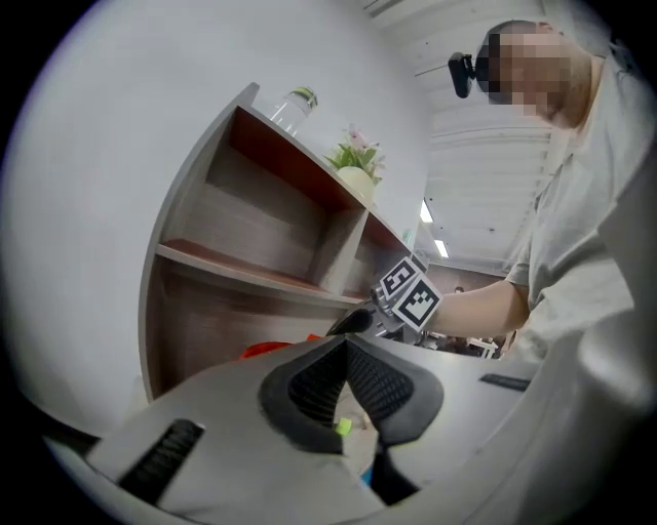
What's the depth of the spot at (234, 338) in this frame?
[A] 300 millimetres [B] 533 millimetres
[A] 300 millimetres

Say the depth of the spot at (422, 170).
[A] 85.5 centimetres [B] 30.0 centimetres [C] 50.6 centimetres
[A] 85.5 centimetres

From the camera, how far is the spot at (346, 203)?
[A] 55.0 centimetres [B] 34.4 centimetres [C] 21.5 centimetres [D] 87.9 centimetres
[B] 34.4 centimetres

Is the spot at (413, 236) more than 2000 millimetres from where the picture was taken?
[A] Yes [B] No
[B] No

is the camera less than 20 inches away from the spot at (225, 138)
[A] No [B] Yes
[B] Yes

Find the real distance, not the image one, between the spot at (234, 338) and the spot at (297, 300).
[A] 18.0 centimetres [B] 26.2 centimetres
[A] 18.0 centimetres

